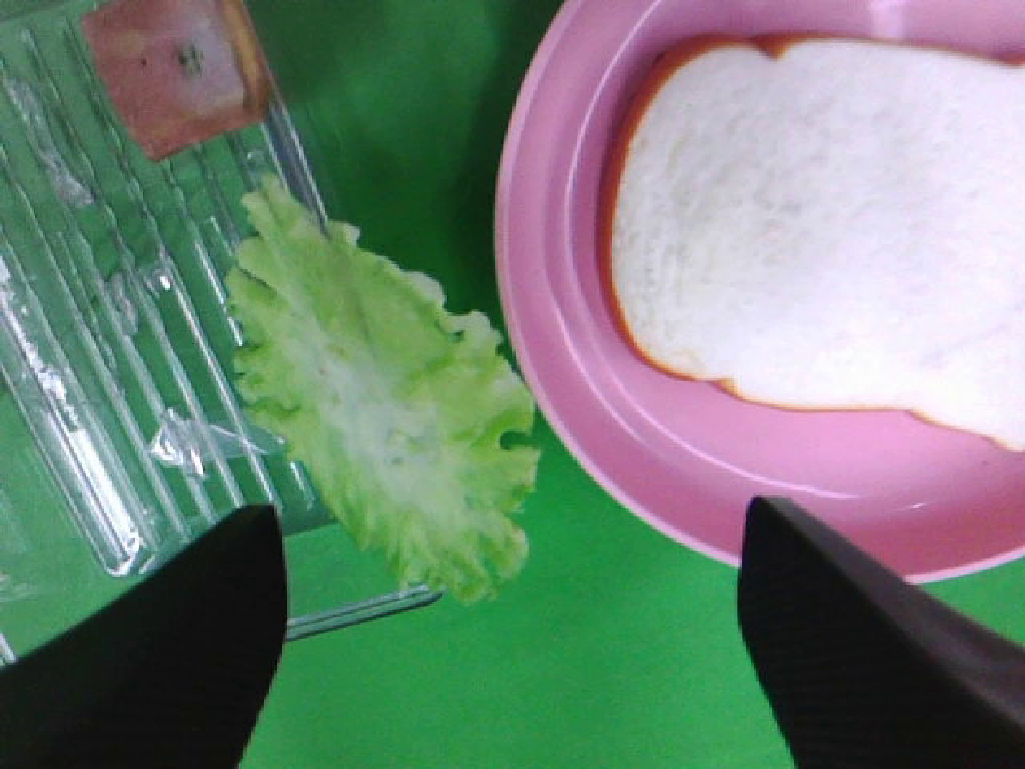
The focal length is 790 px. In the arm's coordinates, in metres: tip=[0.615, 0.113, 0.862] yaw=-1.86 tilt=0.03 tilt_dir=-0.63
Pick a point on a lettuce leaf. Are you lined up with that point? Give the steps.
Lettuce leaf: at (393, 396)
Going straight down, the gripper lands at: (502, 414)
Gap right in the image ~ -0.025 m
Gap up in the image ~ -0.001 m
Image right, in the arm's axes = (cos(yaw), sin(yaw)) = (cos(-1.86), sin(-1.86)) = (-0.285, -0.958)
Image up, in the arm's axes = (-sin(yaw), cos(yaw)) = (0.958, -0.285)
Move = gap right * image right + gap up * image up = -0.025 * (-0.285, -0.958) + (-0.001) * (0.958, -0.285) = (0.006, 0.024) m
Goal = tip + move = (0.615, 0.113) + (0.006, 0.024) = (0.621, 0.137) m
Length of the move = sqrt(0.006**2 + 0.024**2) = 0.025 m
Lined up (within 0.02 m)? 0.025 >= 0.02, so no
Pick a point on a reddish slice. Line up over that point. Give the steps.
Reddish slice: at (180, 63)
Going straight down, the gripper lands at: (502, 414)
Gap right in the image ~ -0.088 m
Gap up in the image ~ 0.070 m
Image right, in the arm's axes = (cos(yaw), sin(yaw)) = (cos(-1.86), sin(-1.86)) = (-0.285, -0.958)
Image up, in the arm's axes = (-sin(yaw), cos(yaw)) = (0.958, -0.285)
Move = gap right * image right + gap up * image up = -0.088 * (-0.285, -0.958) + 0.070 * (0.958, -0.285) = (0.092, 0.064) m
Goal = tip + move = (0.615, 0.113) + (0.092, 0.064) = (0.707, 0.177) m
Length of the move = sqrt(0.092**2 + 0.064**2) = 0.112 m
Lined up to begin with (within 0.02 m)? 0.112 >= 0.02, so no
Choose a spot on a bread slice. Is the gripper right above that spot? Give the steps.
Bread slice: at (812, 244)
Going straight down, the gripper lands at: (502, 414)
Gap right in the image ~ 0.083 m
Gap up in the image ~ 0.030 m
Image right, in the arm's axes = (cos(yaw), sin(yaw)) = (cos(-1.86), sin(-1.86)) = (-0.285, -0.958)
Image up, in the arm's axes = (-sin(yaw), cos(yaw)) = (0.958, -0.285)
Move = gap right * image right + gap up * image up = 0.083 * (-0.285, -0.958) + 0.030 * (0.958, -0.285) = (0.005, -0.088) m
Goal = tip + move = (0.615, 0.113) + (0.005, -0.088) = (0.620, 0.025) m
Length of the move = sqrt(0.005**2 + (-0.088)**2) = 0.088 m
Lined up (within 0.02 m)? 0.088 >= 0.02, so no
